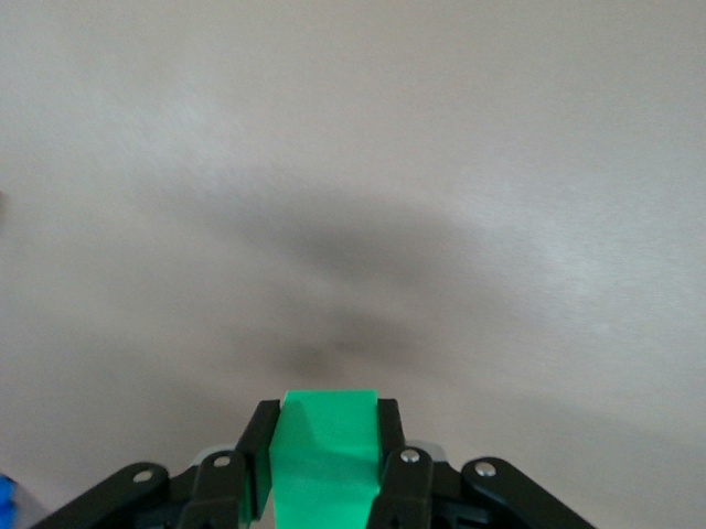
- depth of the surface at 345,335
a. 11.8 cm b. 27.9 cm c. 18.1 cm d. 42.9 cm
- b
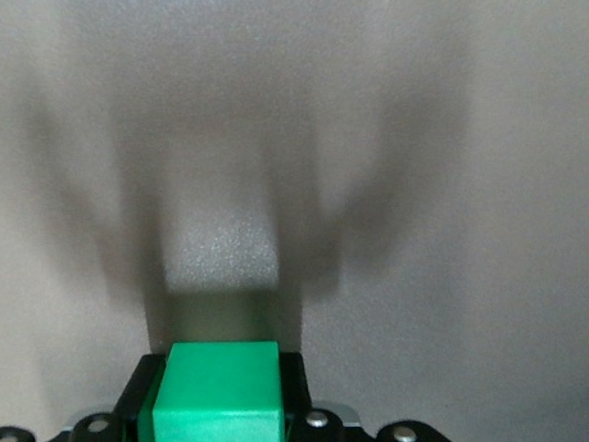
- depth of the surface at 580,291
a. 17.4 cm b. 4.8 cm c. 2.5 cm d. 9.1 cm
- a
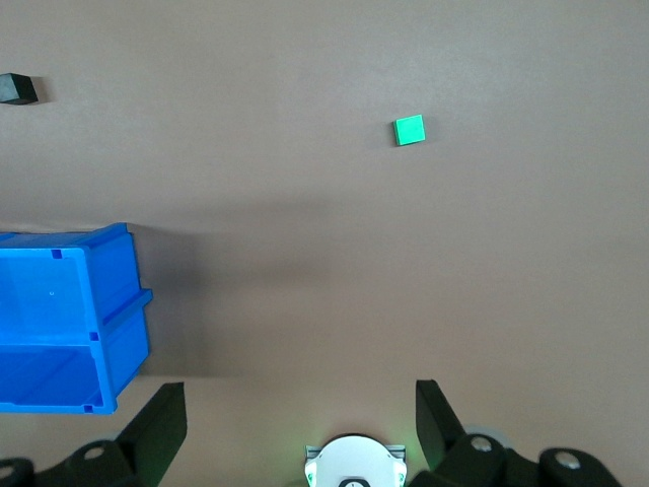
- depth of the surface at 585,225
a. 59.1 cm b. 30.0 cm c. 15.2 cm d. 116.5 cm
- a
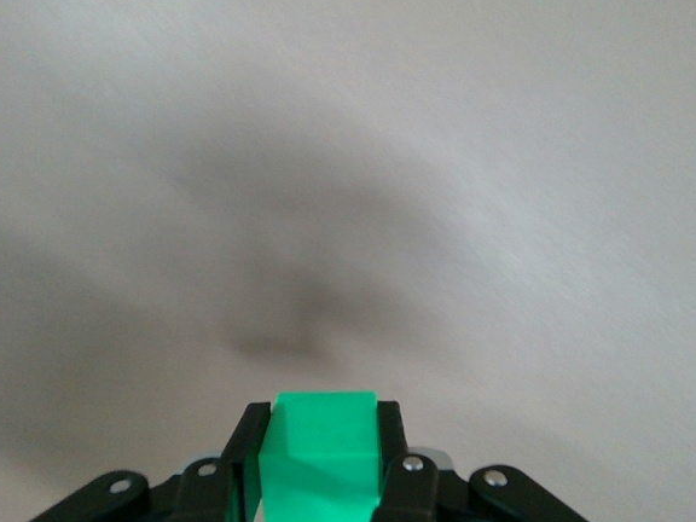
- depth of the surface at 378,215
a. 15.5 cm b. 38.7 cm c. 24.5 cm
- c
